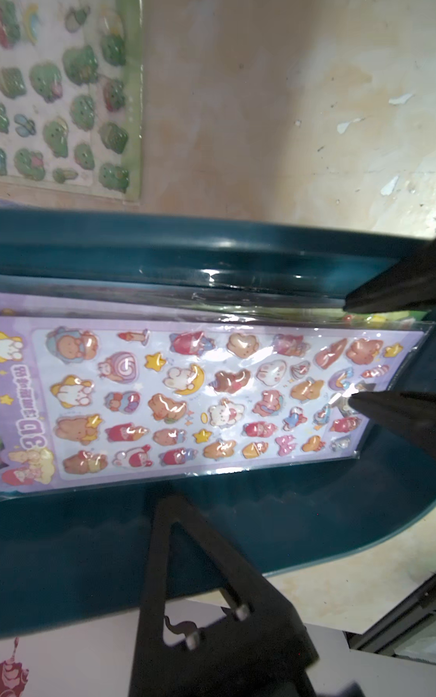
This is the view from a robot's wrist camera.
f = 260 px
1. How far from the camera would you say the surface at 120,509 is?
150 mm
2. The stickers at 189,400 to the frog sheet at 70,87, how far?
197 mm
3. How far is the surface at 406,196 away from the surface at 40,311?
201 mm
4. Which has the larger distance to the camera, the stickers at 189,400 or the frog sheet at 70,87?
the frog sheet
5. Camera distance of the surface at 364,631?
470 mm
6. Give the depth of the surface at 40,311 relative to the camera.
100 mm
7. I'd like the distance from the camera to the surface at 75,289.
99 mm
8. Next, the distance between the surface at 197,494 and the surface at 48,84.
262 mm
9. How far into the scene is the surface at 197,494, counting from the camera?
160 mm
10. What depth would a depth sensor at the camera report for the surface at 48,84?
156 mm
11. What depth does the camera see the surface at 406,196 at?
164 mm
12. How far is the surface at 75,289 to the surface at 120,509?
127 mm
